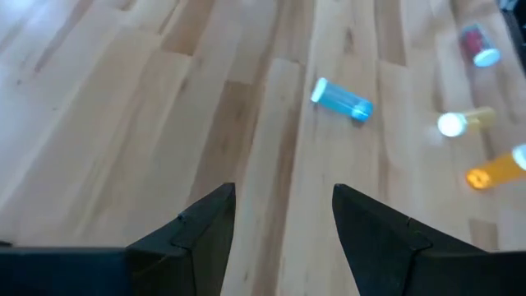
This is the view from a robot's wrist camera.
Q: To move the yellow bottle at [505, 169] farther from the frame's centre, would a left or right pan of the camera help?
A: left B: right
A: A
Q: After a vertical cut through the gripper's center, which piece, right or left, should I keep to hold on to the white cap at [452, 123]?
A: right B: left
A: A
